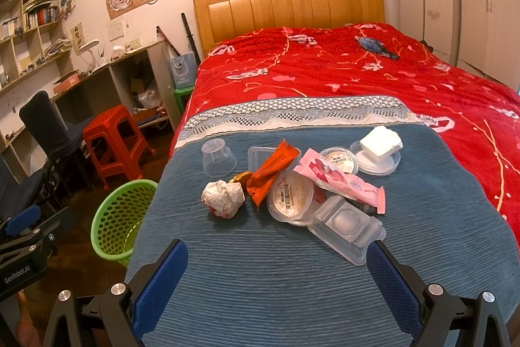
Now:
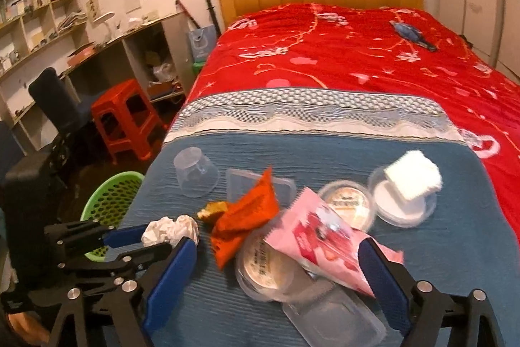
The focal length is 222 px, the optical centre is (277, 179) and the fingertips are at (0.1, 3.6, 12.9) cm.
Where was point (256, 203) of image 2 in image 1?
[279, 158]
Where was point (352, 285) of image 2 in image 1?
[353, 196]
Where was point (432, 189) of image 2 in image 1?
[395, 147]
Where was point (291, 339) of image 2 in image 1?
[319, 251]
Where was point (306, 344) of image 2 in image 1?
[331, 250]
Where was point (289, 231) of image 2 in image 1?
[306, 166]
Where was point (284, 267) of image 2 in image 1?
[303, 198]
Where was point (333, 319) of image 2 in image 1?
[346, 220]
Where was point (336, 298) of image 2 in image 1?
[345, 207]
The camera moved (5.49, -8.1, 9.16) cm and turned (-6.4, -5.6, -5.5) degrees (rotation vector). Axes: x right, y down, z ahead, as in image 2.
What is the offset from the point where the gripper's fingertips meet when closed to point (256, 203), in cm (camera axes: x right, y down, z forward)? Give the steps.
Same point in image 1: (279, 158)
Lens distortion: small
Without the rotation = (279, 158) rotated by (6.4, 5.6, 5.5) degrees = (304, 134)
Parallax in y = 134 − 203 = -69 px
Pixels from centre = 134 − 179 = -45 px
Depth = (focal length × move down − pixels from centre × move ahead) / parallax = (222 × (-8.1) − (-45) × 9.16) / (-69) = (-1798.2 − (-412.2)) / (-69) = -1386 / (-69) = 20.1 cm
Right of the camera = (x − centre x) × depth / focal length = (256 − 277) × 20.1 / 222 = -1.9 cm
Down from the camera = (y − centre y) × depth / focal length = (203 − 179) × 20.1 / 222 = 2.2 cm
Offset = (right, down, depth) − fingertips = (-1.9, 2.2, 20.1) − (0.1, 3.6, 12.9) = (-2.0, -1.4, 7.2) cm
Between the fingers? no
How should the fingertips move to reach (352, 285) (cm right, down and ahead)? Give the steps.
Same point in image 1: (353, 196)
Lens distortion: too large to triangulate
Depth by eye ≈ 15.4 cm
Right of the camera ≈ 6.0 cm
Down from the camera ≈ 8.4 cm
Offset = (right, down, depth) − fingertips = (6.0, 8.4, 15.4) − (0.1, 3.6, 12.9) = (5.9, 4.8, 2.5) cm
Between the fingers? no
